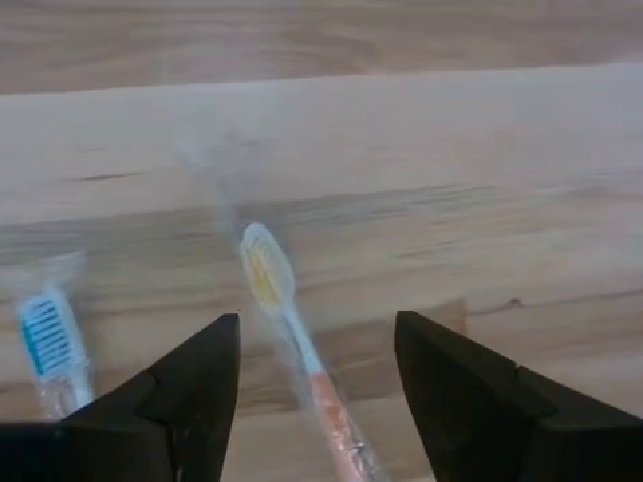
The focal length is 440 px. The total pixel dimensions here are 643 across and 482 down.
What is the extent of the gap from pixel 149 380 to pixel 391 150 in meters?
0.131

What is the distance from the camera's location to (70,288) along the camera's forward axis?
15.0cm

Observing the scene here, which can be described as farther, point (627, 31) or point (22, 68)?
point (627, 31)

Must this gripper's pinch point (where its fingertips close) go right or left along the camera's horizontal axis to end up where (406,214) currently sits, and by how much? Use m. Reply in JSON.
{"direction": "right", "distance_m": 0.033}

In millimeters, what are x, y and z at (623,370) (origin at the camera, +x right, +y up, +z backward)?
(141, -61, -215)

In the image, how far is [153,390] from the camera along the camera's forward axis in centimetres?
6.3

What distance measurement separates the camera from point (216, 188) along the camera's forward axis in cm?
15.7

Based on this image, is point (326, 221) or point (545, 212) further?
point (545, 212)

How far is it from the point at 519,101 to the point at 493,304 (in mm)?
84

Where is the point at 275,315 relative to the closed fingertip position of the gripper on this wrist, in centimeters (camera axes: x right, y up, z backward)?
(-1.9, -0.9, -6.0)

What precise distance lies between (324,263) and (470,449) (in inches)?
4.05

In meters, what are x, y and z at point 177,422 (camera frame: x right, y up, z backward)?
(-0.020, -0.025, -0.058)

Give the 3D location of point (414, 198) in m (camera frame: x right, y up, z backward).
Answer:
(0.036, 0.017, -0.176)

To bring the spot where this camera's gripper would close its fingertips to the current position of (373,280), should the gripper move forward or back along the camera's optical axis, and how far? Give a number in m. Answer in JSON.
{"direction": "forward", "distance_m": 0.068}

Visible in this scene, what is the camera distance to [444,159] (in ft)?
0.579

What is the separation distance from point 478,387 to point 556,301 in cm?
14.9

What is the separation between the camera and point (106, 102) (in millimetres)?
144

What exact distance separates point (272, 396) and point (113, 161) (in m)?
0.110

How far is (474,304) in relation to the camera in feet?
0.625

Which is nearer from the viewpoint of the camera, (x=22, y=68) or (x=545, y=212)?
(x=22, y=68)

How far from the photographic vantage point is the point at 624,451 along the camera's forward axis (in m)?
0.047

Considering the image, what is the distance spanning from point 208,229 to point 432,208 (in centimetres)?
8.9

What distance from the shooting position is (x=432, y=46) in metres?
0.168

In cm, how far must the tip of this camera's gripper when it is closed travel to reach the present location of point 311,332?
6.7

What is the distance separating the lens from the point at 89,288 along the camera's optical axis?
15.2 cm
